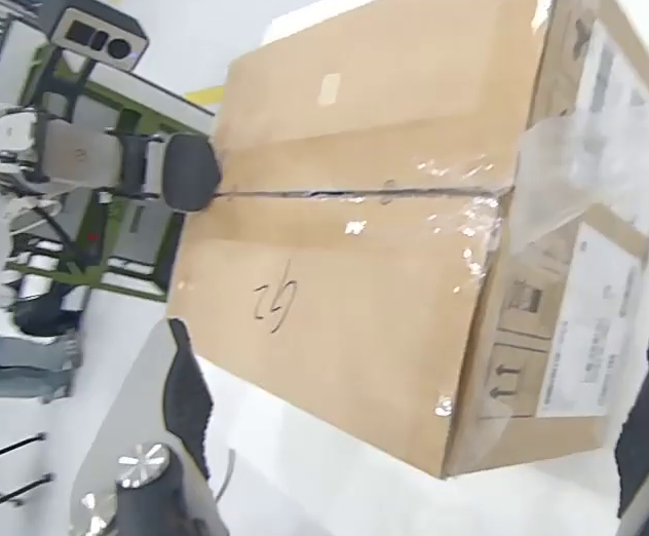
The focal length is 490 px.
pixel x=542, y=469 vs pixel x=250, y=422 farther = Pixel x=250, y=422
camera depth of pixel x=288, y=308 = 29.5 cm
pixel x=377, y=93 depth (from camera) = 27.0 cm
